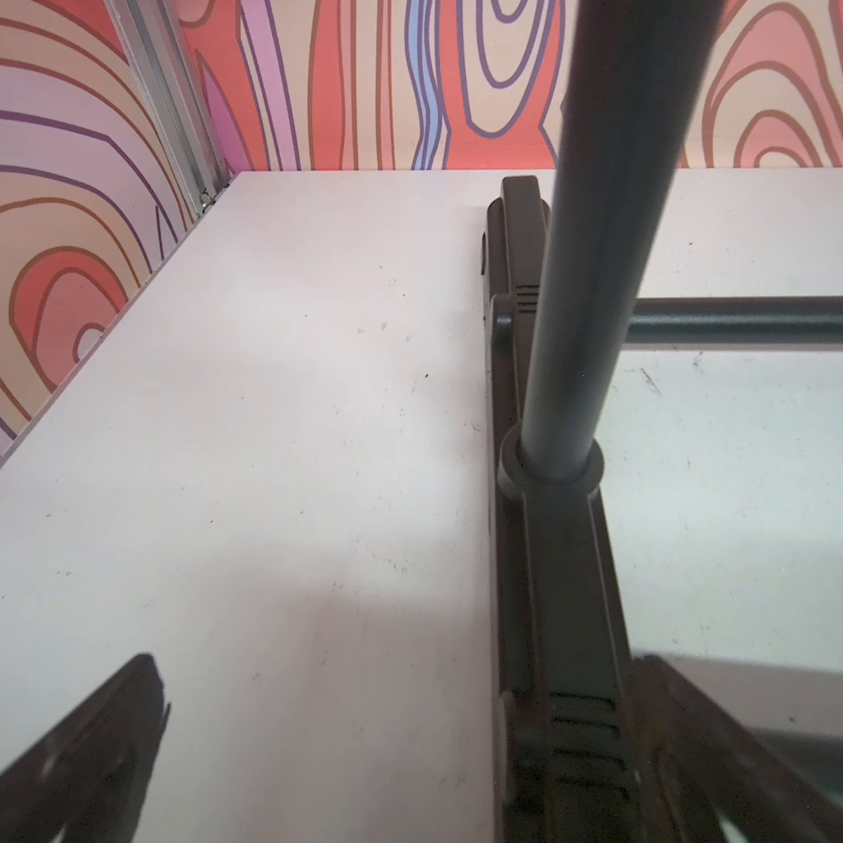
Would the hand remain short of the rack at (552,584) following a 1 inch forward move along its axis? (yes/no) Yes
The rack at (552,584) on the left side of the tool? (yes/no) No
